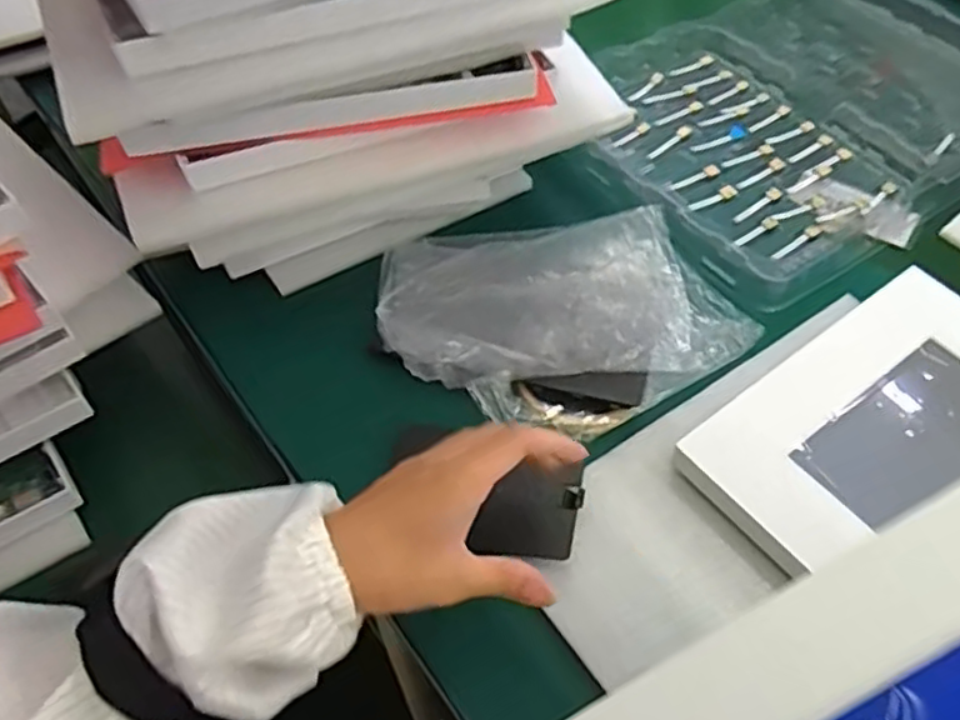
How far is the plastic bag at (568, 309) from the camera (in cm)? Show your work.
Endpoints: (382, 350), (729, 301)
Real size ≈ 24.7 cm
Apparent size = sqrt((729 - 382)^2 + (350 - 301)^2) = 350 px
Focal length ≈ 770 px
Depth = focal length * real size / apparent size = 770 * 24.7 / 350 = 54.3 cm
